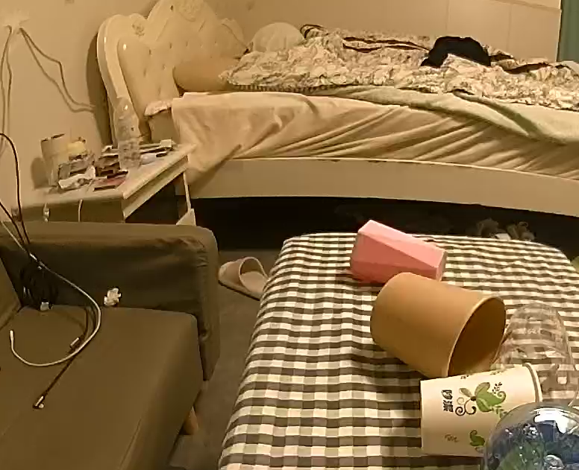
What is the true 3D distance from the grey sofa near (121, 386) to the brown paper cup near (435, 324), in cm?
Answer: Just about 55.3 centimeters.
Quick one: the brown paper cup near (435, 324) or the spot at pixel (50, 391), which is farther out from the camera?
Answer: The spot at pixel (50, 391), by depth.
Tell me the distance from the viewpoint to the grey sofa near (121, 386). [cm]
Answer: The grey sofa near (121, 386) sits about 68.3 centimeters away.
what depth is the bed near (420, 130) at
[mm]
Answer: The camera is 1432 millimeters from the bed near (420, 130).
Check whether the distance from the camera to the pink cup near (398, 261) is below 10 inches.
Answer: no
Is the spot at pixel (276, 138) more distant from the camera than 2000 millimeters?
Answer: no
